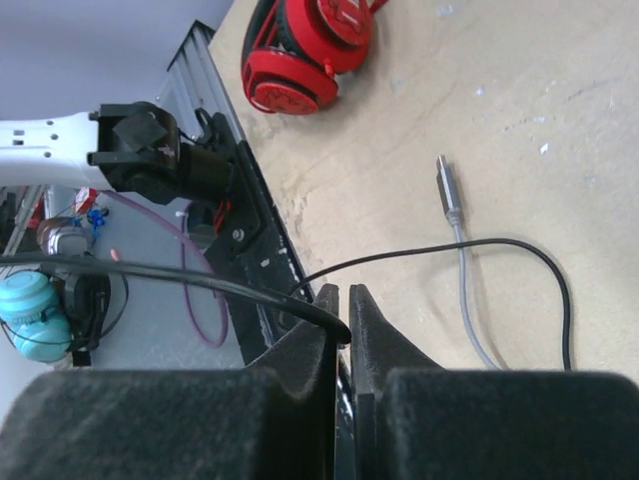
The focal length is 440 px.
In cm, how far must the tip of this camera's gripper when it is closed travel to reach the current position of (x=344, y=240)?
25.1

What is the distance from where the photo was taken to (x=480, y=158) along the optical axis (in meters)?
0.313

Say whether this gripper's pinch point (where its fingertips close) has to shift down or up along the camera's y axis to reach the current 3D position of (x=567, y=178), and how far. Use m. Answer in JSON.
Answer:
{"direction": "up", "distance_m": 0.057}

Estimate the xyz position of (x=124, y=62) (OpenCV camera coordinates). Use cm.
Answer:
(-29.8, -27.2, 68.7)

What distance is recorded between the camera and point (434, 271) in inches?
12.89

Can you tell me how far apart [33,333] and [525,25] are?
2.495ft

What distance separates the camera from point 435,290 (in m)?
0.324

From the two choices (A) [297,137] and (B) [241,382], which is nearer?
(B) [241,382]

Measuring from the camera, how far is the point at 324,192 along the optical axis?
1.403 feet

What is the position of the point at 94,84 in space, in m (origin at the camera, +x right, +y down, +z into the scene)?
(-0.348, -0.241, 0.698)

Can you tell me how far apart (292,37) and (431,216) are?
192 millimetres

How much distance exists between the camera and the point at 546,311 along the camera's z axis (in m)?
0.265

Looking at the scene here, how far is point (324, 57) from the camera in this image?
0.374m

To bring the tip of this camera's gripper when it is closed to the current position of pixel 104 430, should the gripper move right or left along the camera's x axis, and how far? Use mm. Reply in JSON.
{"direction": "left", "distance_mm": 25}

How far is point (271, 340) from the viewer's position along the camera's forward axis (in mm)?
445

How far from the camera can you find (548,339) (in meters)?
0.262

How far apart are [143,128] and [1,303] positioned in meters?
0.433

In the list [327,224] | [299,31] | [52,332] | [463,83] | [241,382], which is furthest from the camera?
[52,332]

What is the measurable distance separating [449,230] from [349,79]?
0.633ft

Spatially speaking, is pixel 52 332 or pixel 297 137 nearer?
pixel 297 137

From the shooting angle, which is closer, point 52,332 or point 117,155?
point 117,155

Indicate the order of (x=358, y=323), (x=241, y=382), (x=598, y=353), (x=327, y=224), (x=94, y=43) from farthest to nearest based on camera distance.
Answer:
(x=94, y=43)
(x=327, y=224)
(x=598, y=353)
(x=358, y=323)
(x=241, y=382)

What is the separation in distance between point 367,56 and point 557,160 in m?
0.215

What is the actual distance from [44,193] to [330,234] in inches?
50.97

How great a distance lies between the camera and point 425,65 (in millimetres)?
361

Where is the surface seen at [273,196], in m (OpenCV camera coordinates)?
(-0.050, -0.048, 0.488)

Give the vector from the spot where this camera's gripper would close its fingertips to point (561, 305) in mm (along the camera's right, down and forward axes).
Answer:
(142, 23, 110)
